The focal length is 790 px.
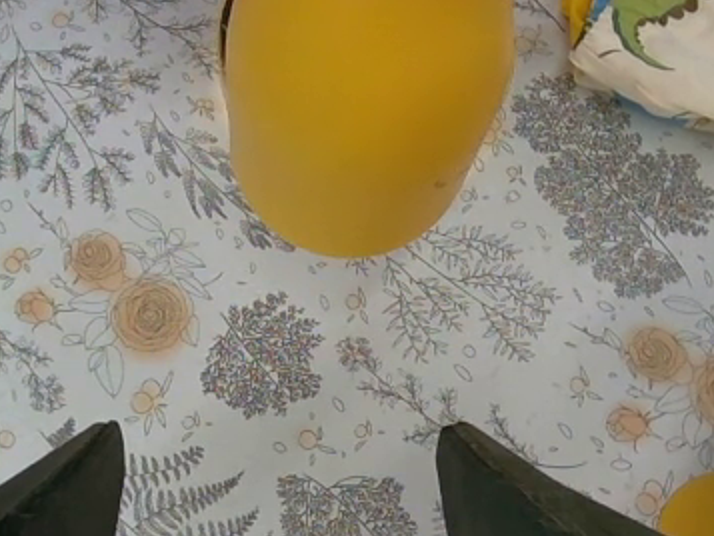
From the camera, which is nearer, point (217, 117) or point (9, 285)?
point (9, 285)

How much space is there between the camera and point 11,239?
15.05 inches

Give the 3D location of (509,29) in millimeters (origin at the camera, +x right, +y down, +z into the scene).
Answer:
(36, -57, 198)

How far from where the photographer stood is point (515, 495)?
10.3 centimetres

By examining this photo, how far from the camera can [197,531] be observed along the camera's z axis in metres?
0.347

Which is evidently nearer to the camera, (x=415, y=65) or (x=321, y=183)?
(x=415, y=65)

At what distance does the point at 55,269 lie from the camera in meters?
0.380

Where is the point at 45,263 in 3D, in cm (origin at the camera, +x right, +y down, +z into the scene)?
(-15.6, -0.3, 38.0)

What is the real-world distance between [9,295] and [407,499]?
8.56 inches

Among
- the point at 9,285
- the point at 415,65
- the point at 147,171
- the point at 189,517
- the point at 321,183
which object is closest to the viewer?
the point at 415,65

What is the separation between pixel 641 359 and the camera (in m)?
0.397

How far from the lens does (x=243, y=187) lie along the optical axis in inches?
9.96

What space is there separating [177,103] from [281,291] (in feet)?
0.385

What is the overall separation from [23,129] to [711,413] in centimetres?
37.6

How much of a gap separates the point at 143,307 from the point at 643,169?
0.269m

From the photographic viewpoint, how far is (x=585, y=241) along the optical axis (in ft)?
1.360

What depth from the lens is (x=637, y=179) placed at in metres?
0.429

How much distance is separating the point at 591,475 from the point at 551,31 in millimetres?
241

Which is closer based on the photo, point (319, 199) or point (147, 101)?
point (319, 199)

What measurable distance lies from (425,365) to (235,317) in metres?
0.096

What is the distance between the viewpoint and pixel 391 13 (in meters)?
0.173

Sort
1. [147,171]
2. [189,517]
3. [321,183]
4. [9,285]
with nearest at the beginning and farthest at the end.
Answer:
1. [321,183]
2. [189,517]
3. [9,285]
4. [147,171]

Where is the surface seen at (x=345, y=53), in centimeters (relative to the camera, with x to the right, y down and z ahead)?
(-0.3, -4.8, 18.0)
